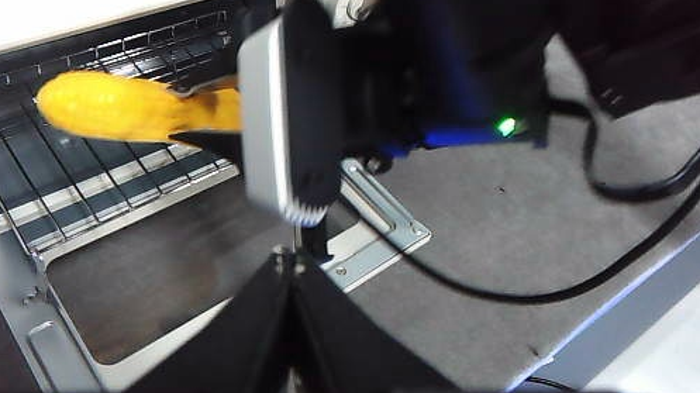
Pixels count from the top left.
What's the spacing between the jaw tips and the yellow corn at (99, 104)? A rough figure will do. Spell it out.
twenty centimetres
